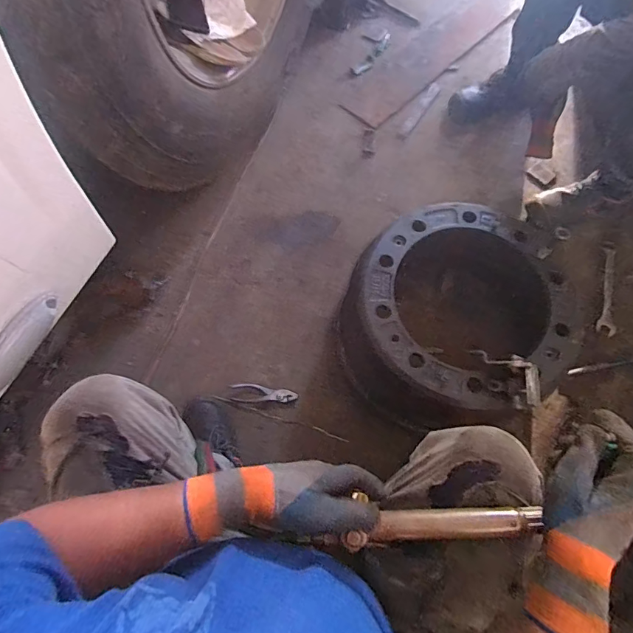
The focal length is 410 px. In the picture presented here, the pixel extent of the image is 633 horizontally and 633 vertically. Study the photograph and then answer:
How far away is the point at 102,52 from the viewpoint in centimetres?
57.2

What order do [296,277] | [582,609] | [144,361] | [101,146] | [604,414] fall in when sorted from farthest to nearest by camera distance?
[296,277] > [144,361] > [101,146] > [604,414] > [582,609]

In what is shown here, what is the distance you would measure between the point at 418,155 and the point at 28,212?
97.7 centimetres

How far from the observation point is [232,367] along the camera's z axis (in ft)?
3.177

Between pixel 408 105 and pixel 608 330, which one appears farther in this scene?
pixel 408 105

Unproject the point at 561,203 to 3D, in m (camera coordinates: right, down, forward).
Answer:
(0.626, -0.290, 1.054)

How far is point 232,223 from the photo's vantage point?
1110 millimetres

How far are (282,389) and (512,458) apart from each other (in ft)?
1.926

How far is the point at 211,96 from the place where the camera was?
0.876 meters

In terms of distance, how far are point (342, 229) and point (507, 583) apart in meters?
0.839

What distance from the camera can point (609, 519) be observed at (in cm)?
36.4

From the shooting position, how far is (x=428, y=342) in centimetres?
100.5

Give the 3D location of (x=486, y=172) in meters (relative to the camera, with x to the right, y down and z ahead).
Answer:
(0.456, -0.387, 1.104)

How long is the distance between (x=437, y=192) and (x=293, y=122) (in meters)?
0.476

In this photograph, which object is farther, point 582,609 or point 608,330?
point 608,330

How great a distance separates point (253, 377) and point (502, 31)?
136.7cm

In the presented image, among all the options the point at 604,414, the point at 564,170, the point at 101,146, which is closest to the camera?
the point at 604,414

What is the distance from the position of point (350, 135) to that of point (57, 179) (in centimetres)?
86.3

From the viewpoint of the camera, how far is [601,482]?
376 millimetres

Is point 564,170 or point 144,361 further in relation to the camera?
point 564,170

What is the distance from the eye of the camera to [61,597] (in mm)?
281

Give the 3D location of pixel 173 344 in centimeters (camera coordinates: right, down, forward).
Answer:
(-33.8, 6.6, 97.5)

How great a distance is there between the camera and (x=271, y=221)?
112.0 centimetres
